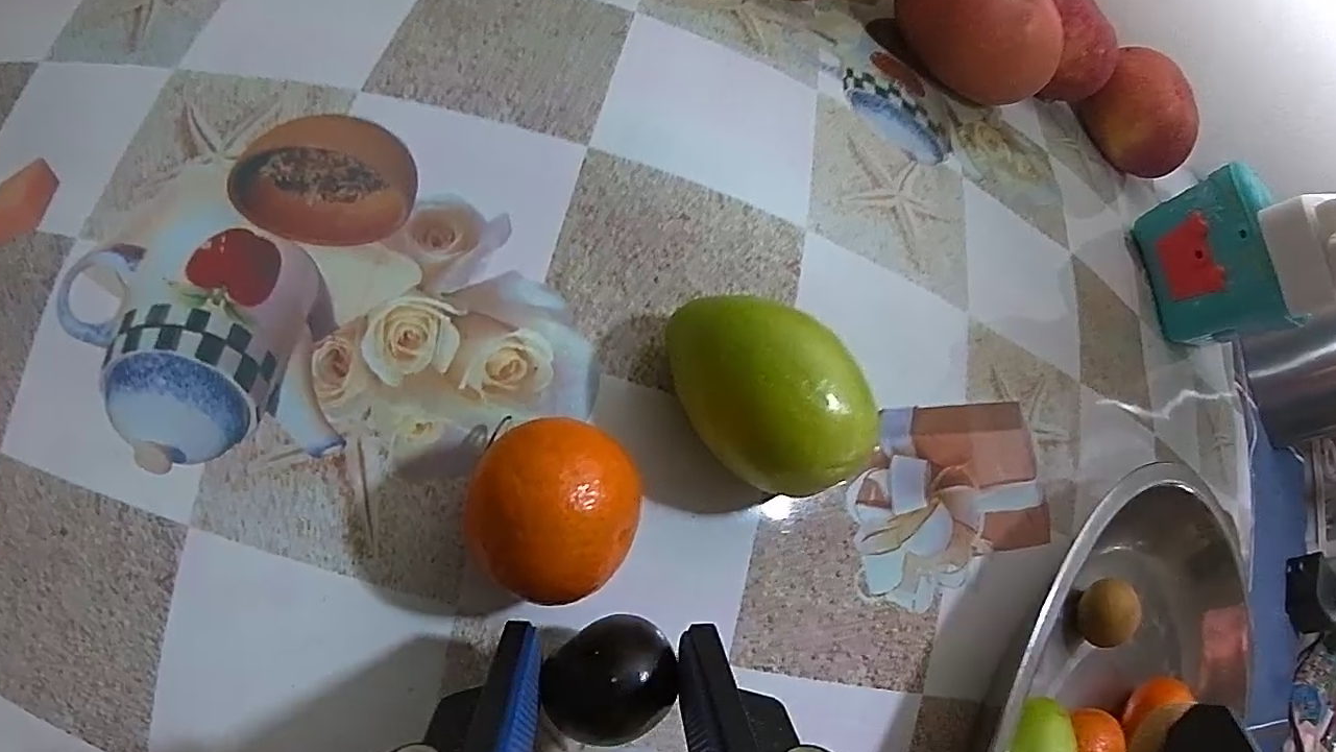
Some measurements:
If you measured from the camera, would the green fruit at [772, 395] or the checked tablecloth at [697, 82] be closer? Answer: the green fruit
How far back from the lens is the small dark fruit at [610, 679] in inches? A rough figure will do. Answer: 4 inches
Give an estimate of the distance between the checked tablecloth and the small dark fruit at [610, 679]. (Unit: inches) A rough figure will do. Answer: 7 inches
Based on this photo, what's the distance between the green fruit at [772, 395] and the loose orange at [553, 510] in inches? A rough figure will do. Answer: 2 inches
